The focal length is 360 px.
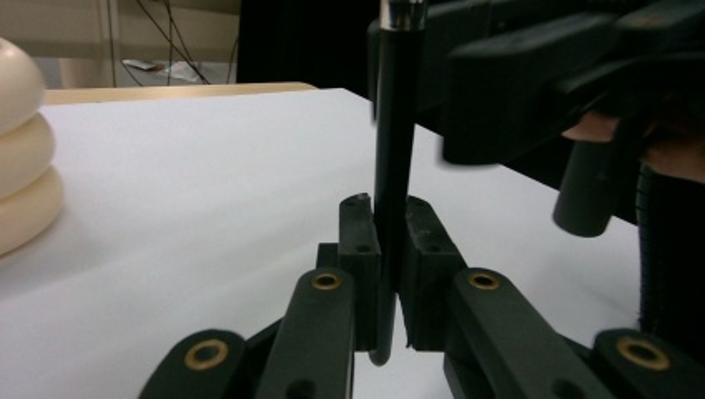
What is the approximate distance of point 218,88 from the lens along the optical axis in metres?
0.559

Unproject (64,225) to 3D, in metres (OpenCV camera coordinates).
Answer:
(-0.178, 0.016, 0.221)

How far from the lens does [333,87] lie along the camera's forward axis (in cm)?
126.0

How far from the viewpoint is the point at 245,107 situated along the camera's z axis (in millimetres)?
465

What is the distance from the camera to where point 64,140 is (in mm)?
298

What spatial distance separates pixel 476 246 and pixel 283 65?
1240mm

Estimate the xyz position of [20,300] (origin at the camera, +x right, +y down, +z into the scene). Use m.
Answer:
(-0.162, 0.049, 0.175)

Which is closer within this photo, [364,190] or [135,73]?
[364,190]

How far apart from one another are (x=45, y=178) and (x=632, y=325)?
425 mm

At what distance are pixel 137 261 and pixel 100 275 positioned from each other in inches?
0.75

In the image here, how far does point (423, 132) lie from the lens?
1.838 ft

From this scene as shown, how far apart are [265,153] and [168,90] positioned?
0.242 metres

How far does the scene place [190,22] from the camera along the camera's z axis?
1.576m

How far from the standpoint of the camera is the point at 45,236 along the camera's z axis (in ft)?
0.690

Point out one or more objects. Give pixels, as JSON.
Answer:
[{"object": "black pen", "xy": [391, 167]}]

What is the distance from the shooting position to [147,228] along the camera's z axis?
9.39 inches

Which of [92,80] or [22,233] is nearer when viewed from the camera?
[22,233]

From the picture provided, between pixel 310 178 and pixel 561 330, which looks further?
pixel 310 178
